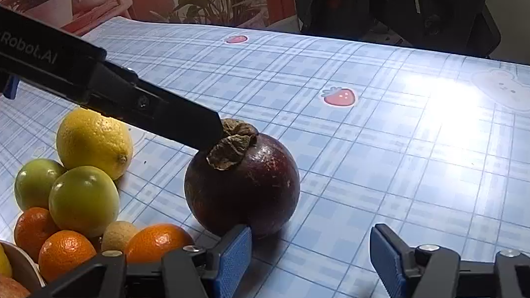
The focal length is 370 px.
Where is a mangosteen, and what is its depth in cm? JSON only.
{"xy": [243, 190], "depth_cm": 15.4}
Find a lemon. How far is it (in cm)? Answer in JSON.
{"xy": [94, 142], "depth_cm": 21.3}
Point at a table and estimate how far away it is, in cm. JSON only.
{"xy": [459, 171], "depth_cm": 20.7}
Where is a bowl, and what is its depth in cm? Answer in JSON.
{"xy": [26, 265], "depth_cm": 15.8}
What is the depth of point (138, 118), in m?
0.131
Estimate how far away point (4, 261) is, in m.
0.152
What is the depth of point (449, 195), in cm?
19.5
